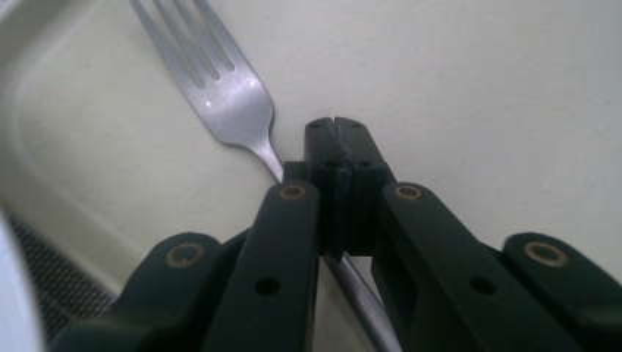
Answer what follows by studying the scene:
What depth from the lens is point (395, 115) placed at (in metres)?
0.112

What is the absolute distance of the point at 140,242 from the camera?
10.3 cm

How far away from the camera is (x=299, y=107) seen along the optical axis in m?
0.109

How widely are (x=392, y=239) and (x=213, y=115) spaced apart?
70 millimetres

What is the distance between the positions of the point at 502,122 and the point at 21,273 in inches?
5.87

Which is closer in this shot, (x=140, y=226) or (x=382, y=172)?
(x=382, y=172)

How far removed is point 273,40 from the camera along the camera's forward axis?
10.9 cm

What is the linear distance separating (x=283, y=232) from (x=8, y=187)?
9.6cm

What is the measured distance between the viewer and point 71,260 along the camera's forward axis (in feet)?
0.325

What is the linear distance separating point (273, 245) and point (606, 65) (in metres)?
0.145

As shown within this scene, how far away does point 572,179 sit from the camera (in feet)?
0.387

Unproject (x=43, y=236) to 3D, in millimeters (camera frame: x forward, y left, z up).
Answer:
(99, 84, -19)

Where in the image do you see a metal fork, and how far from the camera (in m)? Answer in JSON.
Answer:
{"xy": [220, 81], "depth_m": 0.107}

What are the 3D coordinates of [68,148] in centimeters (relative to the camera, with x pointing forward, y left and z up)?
(10.3, 7.9, 0.9)

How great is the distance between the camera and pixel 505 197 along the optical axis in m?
0.115

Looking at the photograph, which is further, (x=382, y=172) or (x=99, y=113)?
(x=99, y=113)

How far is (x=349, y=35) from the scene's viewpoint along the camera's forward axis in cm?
11.2
